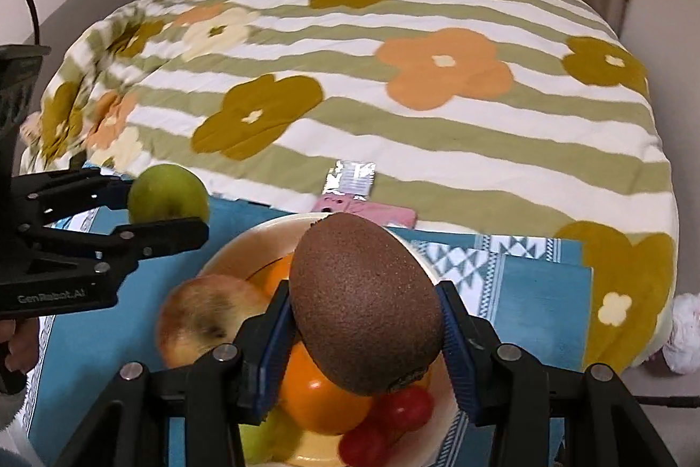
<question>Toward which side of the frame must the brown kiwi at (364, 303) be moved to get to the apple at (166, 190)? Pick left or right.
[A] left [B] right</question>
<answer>[A] left</answer>
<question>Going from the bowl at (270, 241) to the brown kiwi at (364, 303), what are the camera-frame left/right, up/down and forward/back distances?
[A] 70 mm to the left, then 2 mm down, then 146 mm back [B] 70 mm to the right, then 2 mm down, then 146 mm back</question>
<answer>[B] 70 mm to the right, then 2 mm down, then 146 mm back</answer>
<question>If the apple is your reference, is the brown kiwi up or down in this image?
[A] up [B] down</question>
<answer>[B] down</answer>
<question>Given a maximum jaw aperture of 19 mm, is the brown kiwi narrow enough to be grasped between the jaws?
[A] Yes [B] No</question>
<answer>[B] No</answer>
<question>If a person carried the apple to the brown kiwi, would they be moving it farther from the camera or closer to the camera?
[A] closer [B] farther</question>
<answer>[A] closer</answer>
